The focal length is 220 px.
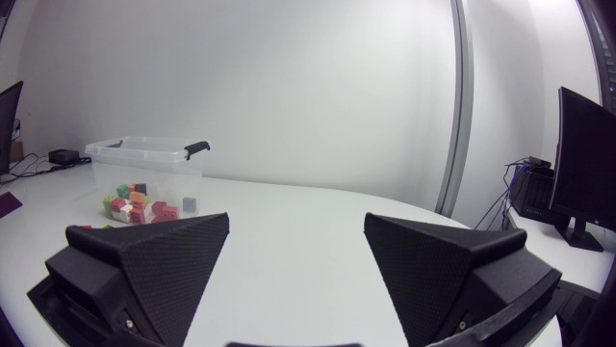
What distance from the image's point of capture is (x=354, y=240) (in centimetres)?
45.4

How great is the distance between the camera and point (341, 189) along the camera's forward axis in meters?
0.834

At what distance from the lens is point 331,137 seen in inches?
31.05

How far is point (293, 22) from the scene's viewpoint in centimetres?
69.0

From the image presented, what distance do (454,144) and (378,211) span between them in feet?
1.123

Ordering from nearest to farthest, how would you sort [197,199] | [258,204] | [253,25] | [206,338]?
[206,338], [197,199], [258,204], [253,25]

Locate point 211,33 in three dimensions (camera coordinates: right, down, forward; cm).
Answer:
(-33.6, -49.3, 68.2)

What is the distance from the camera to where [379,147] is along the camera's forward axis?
80.4 centimetres

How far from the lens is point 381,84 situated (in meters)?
0.752

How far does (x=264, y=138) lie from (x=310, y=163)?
0.192m

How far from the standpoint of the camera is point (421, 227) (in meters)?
0.064

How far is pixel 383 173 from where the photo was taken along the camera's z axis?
82.6 cm

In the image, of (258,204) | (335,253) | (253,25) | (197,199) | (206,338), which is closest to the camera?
(206,338)

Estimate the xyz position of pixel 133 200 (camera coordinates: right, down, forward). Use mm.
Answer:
(-343, 77, 353)

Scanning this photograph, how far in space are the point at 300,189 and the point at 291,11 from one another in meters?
0.668

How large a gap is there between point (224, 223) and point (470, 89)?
2.500 feet

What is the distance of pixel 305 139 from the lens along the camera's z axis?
2.583 feet

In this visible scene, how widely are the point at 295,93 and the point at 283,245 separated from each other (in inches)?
20.78

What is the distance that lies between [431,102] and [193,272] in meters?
0.964

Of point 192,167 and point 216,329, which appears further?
point 192,167

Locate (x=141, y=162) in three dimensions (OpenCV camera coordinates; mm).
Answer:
(-290, 0, 326)

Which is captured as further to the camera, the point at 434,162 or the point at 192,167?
the point at 434,162

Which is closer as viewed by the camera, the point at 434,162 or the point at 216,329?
the point at 216,329
